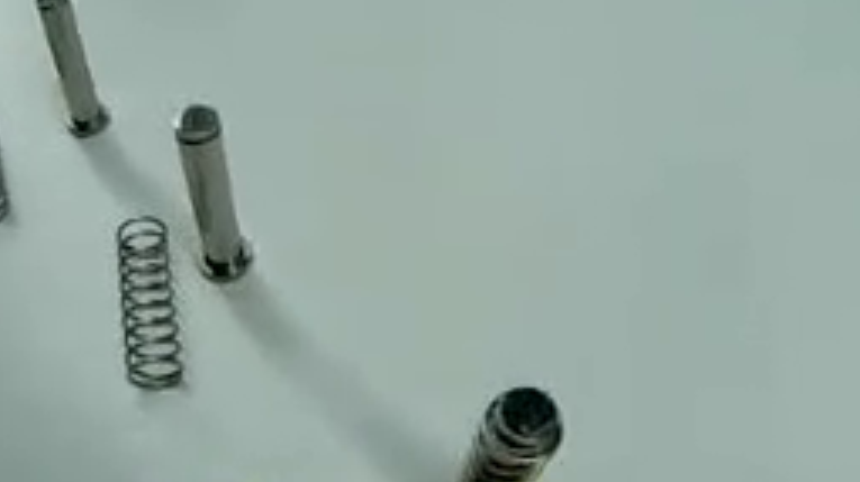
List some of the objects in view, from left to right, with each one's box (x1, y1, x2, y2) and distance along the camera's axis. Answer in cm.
1. metal spring: [115, 216, 185, 391]; 19.0 cm
2. metal pin: [175, 104, 253, 283]; 20.2 cm

